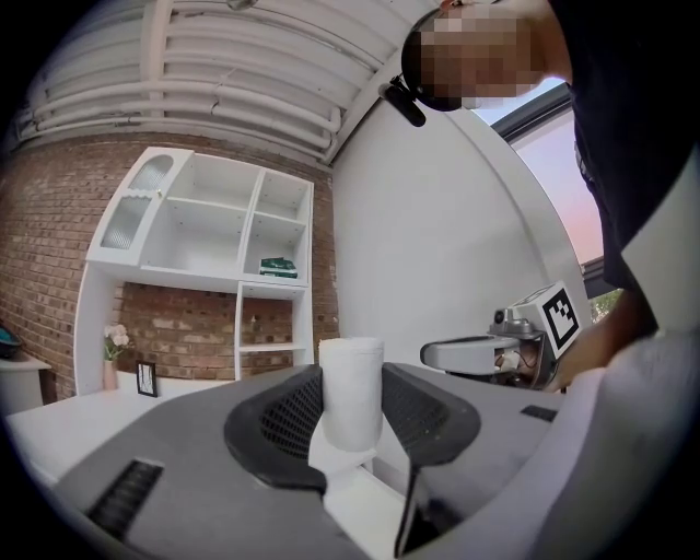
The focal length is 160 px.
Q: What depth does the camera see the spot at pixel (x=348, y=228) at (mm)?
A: 1189
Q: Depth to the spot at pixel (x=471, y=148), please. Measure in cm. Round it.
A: 56
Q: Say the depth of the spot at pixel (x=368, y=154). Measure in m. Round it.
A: 1.13
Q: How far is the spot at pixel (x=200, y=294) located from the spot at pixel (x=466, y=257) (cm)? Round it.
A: 127
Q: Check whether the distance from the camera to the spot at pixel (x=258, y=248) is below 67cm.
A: No
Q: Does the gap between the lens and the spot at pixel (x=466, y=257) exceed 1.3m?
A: No
